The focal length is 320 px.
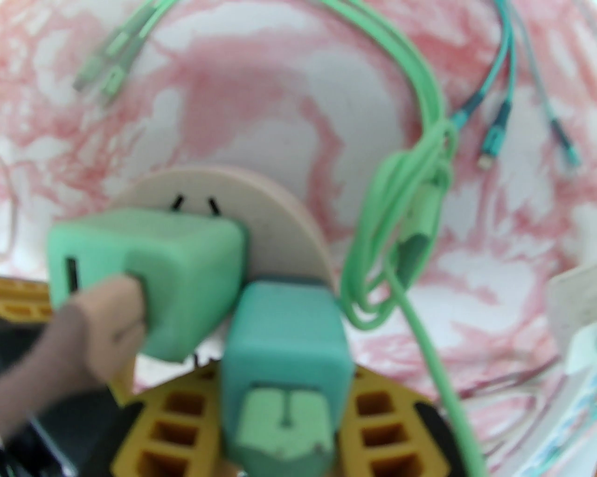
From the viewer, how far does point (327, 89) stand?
0.390 ft

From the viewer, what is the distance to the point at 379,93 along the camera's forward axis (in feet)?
0.386

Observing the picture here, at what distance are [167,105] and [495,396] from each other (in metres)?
0.247

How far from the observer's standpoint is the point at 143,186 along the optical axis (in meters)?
0.097

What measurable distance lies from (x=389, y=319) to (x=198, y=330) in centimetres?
9.7

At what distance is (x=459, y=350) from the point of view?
0.444 feet

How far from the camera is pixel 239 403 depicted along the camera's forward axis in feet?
0.182

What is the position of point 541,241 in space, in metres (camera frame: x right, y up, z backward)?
(0.145, -0.008, -0.123)

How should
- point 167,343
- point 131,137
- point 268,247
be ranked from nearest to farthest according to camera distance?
point 167,343, point 268,247, point 131,137

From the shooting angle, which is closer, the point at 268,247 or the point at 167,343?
the point at 167,343

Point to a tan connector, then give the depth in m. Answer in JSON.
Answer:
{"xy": [107, 317], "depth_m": 0.052}

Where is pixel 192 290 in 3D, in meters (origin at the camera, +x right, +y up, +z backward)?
(-0.019, -0.014, -0.065)

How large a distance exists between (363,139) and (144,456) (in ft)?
0.419

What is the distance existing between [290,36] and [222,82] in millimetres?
36

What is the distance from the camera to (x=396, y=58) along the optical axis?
0.113 m

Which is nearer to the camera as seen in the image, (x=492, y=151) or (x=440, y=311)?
(x=492, y=151)

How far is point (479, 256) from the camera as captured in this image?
12.7 cm

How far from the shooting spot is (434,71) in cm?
11.4

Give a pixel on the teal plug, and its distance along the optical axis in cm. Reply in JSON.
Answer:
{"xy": [285, 325], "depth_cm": 6.4}
